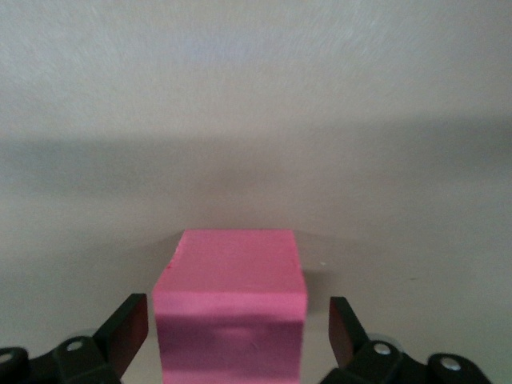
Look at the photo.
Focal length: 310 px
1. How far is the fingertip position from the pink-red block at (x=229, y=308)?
49 millimeters
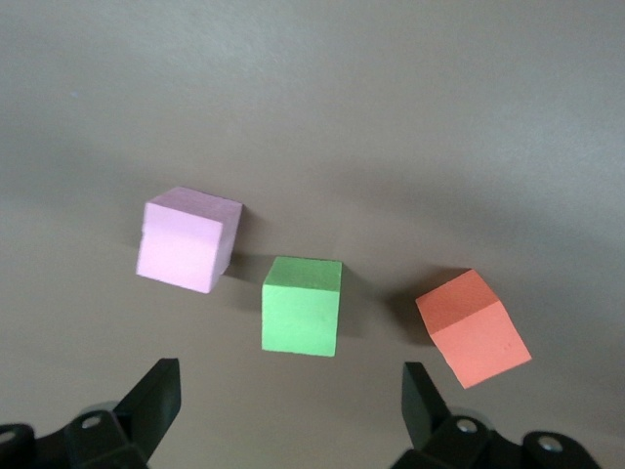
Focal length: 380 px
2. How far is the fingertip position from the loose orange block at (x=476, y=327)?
190 millimeters
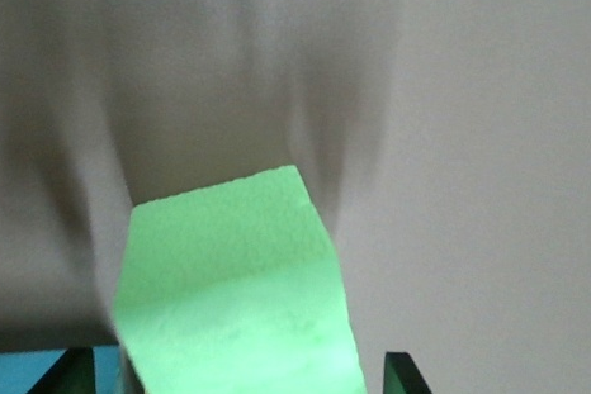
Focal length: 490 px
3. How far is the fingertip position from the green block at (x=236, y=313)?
54 millimeters
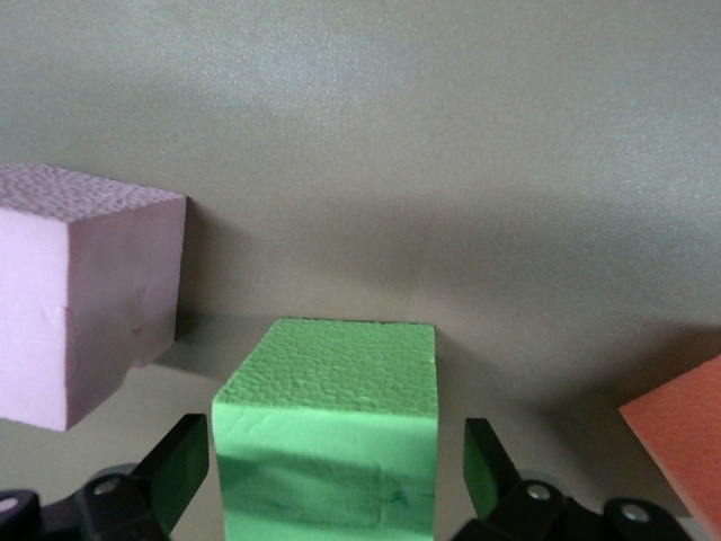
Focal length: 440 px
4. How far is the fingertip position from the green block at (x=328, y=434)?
54 millimeters
